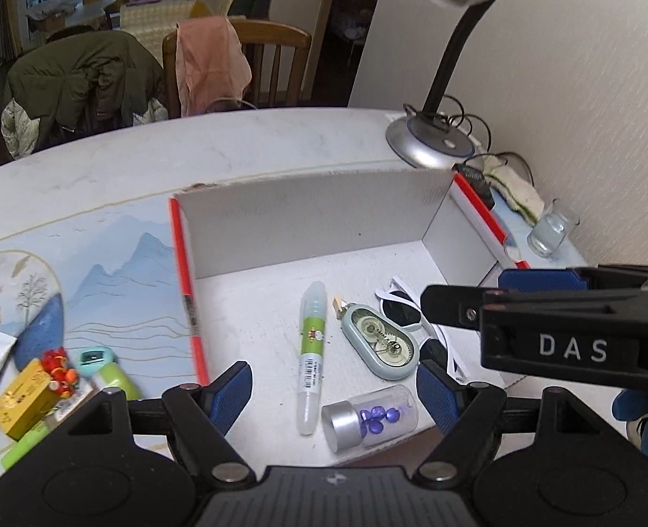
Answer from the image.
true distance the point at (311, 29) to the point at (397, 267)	200.5cm
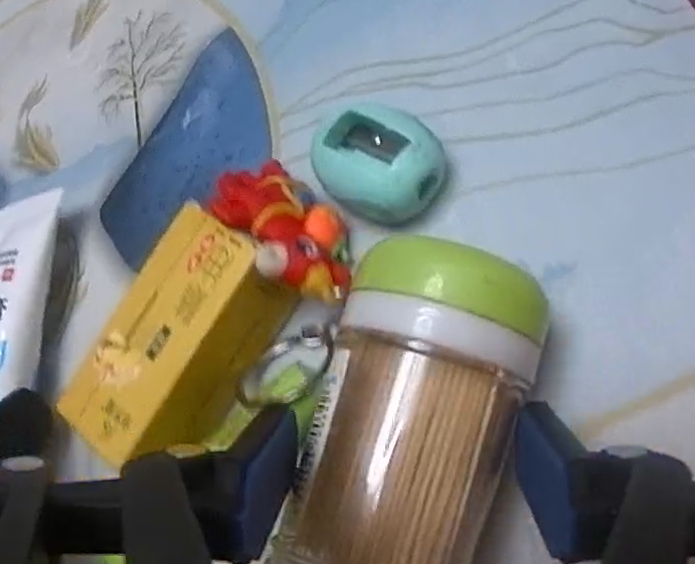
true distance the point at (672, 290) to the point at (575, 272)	2.6cm
